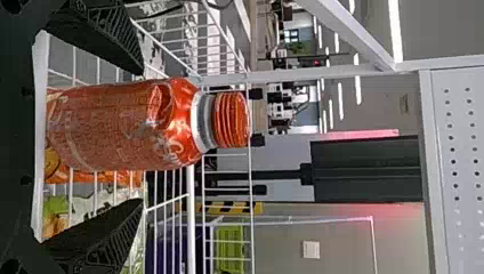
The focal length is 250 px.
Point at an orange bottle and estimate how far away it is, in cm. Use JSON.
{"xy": [131, 125], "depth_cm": 15.1}
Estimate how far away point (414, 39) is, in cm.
326.7
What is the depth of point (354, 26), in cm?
23.6
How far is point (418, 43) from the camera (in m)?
3.191
